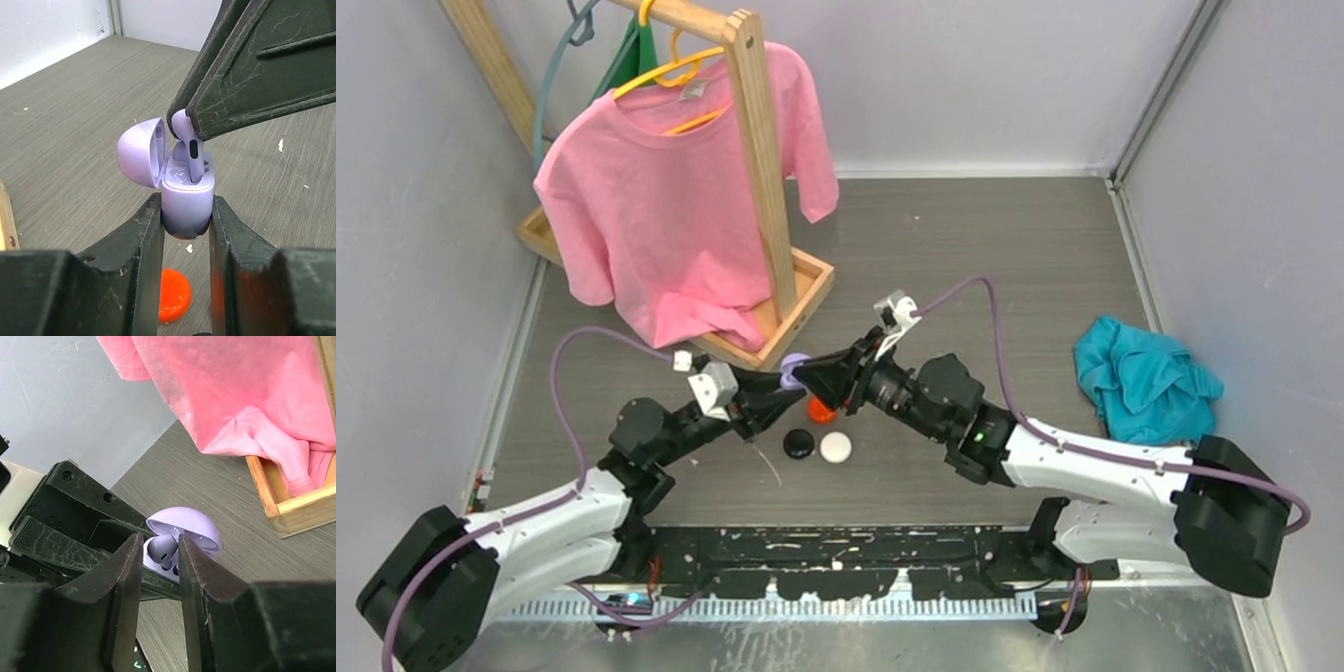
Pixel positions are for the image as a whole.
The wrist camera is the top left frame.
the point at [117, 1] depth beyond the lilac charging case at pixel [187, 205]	0.739 m
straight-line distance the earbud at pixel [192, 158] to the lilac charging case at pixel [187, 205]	0.018 m
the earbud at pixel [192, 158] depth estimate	0.115 m
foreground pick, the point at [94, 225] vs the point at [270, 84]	the point at [270, 84]
